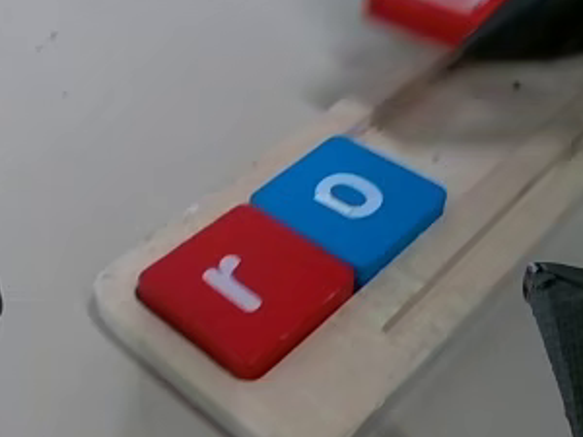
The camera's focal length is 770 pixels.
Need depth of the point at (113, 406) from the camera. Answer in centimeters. 13.3 centimeters.
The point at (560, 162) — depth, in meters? 0.184 meters.
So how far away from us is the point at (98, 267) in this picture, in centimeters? 16.0 centimeters.
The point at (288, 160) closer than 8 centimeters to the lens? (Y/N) N.
